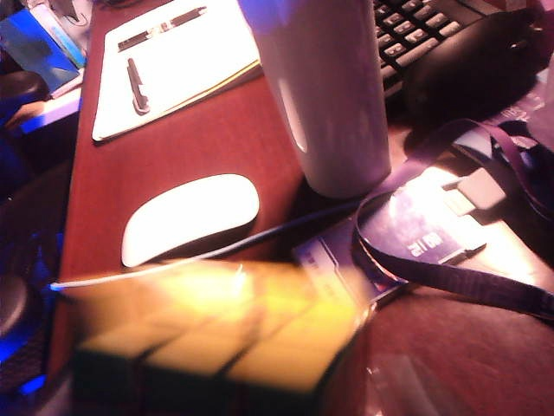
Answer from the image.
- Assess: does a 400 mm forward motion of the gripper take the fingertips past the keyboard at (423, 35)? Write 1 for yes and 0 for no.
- 1
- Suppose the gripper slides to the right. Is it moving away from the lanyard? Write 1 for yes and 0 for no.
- 0
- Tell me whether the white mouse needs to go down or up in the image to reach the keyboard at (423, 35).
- up
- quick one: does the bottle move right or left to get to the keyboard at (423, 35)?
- right
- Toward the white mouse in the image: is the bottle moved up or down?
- down
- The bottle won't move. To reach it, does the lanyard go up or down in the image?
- up
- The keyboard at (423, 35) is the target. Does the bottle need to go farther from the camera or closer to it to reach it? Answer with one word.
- farther
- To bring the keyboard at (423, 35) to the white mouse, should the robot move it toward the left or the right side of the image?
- left
